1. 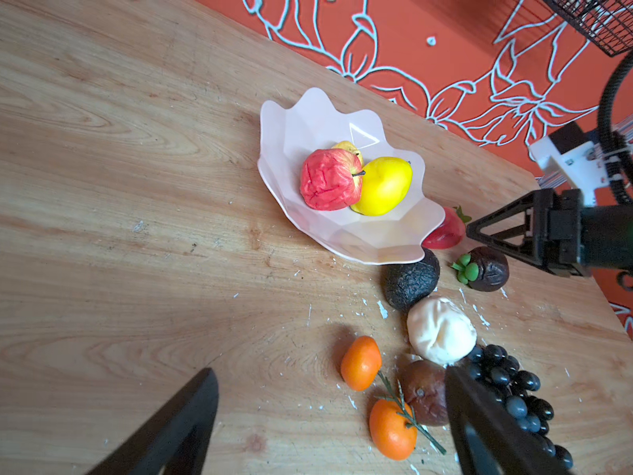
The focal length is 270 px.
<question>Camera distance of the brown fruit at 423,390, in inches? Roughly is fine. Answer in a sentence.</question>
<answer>In camera coordinates, the brown fruit at 423,390 has a depth of 9 inches.</answer>
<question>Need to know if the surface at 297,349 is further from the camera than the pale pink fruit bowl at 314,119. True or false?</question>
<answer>False</answer>
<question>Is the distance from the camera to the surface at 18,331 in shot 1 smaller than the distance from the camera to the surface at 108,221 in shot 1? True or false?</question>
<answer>True</answer>
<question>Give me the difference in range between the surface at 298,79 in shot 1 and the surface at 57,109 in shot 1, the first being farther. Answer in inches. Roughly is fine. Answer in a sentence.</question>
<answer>The extra depth of the surface at 298,79 in shot 1 over the surface at 57,109 in shot 1 is 8 inches.</answer>
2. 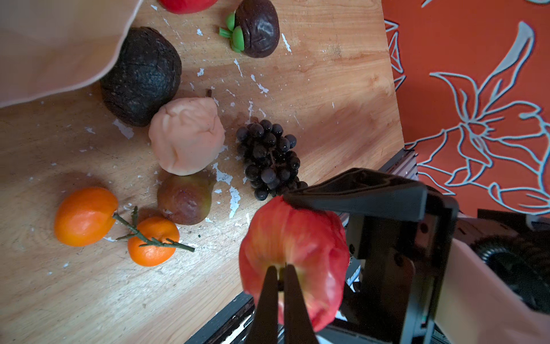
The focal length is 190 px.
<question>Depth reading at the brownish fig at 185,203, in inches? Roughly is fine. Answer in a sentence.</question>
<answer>The camera sees the brownish fig at 185,203 at a depth of 7 inches.</answer>
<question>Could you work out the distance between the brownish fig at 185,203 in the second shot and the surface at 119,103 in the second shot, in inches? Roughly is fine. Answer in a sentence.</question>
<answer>Measured in 3D, the distance from the brownish fig at 185,203 in the second shot to the surface at 119,103 in the second shot is 4 inches.</answer>
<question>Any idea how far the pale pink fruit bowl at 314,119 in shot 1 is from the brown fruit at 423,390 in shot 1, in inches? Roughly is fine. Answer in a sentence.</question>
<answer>The segment joining the pale pink fruit bowl at 314,119 in shot 1 and the brown fruit at 423,390 in shot 1 has a length of 13 inches.</answer>
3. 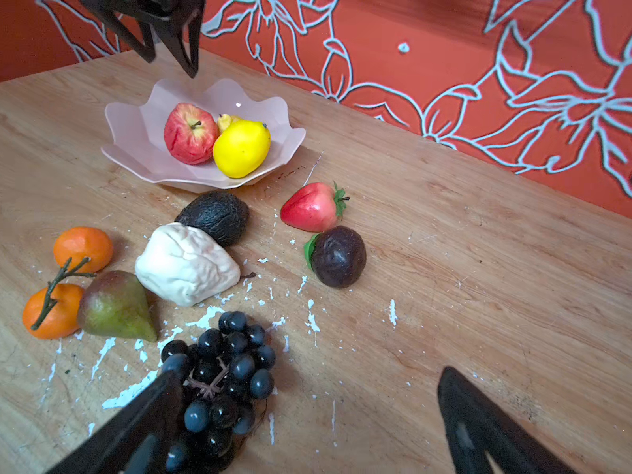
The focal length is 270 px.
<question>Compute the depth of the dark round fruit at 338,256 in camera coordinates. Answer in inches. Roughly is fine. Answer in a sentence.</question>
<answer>The dark round fruit at 338,256 is at a depth of 10 inches.</answer>
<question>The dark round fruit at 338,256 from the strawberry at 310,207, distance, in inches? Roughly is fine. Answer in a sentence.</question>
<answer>The dark round fruit at 338,256 and the strawberry at 310,207 are 3 inches apart.</answer>
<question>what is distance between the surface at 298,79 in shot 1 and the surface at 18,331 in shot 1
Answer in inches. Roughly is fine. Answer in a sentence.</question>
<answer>The surface at 298,79 in shot 1 and the surface at 18,331 in shot 1 are 18 inches apart.</answer>
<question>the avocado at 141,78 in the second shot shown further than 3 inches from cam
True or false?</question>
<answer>True</answer>
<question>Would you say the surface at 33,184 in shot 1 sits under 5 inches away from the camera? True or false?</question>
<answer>False</answer>
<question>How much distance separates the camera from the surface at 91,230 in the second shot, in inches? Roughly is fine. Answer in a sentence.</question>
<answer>The camera sees the surface at 91,230 in the second shot at a depth of 6 inches.</answer>
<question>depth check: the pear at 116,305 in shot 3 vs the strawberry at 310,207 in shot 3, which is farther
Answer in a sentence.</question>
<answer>Of the pear at 116,305 in shot 3 and the strawberry at 310,207 in shot 3, the one with the larger depth is the strawberry.</answer>
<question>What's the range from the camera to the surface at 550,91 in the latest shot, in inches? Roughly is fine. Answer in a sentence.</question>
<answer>Looking through the camera, the surface at 550,91 in the latest shot is about 18 inches away.</answer>
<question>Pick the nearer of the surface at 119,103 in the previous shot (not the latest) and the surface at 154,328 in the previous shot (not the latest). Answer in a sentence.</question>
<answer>In the comparison between the surface at 119,103 in the previous shot (not the latest) and the surface at 154,328 in the previous shot (not the latest), the closer to the camera is the surface at 119,103 in the previous shot (not the latest).</answer>
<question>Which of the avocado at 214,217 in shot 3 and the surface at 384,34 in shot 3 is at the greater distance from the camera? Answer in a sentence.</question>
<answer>Of the avocado at 214,217 in shot 3 and the surface at 384,34 in shot 3, the one with the larger depth is the surface at 384,34 in shot 3.</answer>
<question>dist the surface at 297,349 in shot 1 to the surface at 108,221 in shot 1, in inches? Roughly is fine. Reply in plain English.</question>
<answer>Straight-line distance, the surface at 297,349 in shot 1 to the surface at 108,221 in shot 1: 8 inches.</answer>
